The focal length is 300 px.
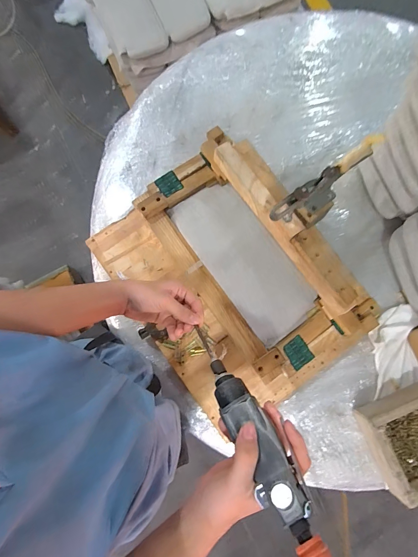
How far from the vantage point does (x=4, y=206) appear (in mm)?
1709

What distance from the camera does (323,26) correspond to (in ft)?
2.668

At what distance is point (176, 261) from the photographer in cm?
65.1

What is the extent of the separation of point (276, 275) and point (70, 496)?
0.479 meters

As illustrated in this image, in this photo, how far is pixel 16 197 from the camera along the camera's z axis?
170.9 centimetres

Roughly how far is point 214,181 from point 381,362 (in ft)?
1.752

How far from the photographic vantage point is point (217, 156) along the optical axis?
2.028 feet

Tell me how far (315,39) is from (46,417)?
1006 mm

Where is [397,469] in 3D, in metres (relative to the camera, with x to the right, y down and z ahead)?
(0.355, 0.360, 0.520)

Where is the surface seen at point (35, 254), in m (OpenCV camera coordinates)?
(-0.884, -0.117, 1.602)

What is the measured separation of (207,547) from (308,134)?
818 mm

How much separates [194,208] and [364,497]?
5.098 feet

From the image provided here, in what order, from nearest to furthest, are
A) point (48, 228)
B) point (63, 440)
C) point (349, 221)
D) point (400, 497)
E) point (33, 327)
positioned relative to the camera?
point (63, 440)
point (33, 327)
point (400, 497)
point (349, 221)
point (48, 228)

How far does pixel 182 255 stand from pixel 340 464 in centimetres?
55.3

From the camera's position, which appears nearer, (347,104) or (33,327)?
(33,327)

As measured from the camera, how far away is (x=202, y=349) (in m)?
0.638

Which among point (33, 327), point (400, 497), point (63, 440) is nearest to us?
point (63, 440)

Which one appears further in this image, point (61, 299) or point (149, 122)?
point (149, 122)

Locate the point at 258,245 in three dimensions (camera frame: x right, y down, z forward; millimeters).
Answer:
(102, -67, 609)

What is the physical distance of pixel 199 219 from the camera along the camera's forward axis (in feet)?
2.137

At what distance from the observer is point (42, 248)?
5.270 ft

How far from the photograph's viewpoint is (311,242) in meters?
0.543

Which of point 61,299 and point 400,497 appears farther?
point 400,497
